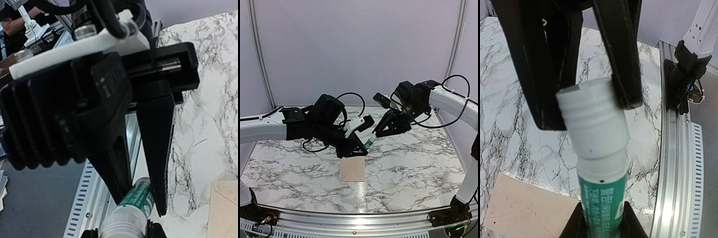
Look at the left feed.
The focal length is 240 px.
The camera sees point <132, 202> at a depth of 5 inches.
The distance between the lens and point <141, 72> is 5 inches.
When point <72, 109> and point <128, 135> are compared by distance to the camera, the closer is point <72, 109>.
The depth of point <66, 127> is 2 inches.
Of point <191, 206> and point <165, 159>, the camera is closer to point <165, 159>.
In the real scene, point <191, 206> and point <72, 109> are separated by 13 inches, point to point.
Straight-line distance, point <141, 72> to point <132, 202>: 3 inches.
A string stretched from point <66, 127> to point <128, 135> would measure 18 inches.
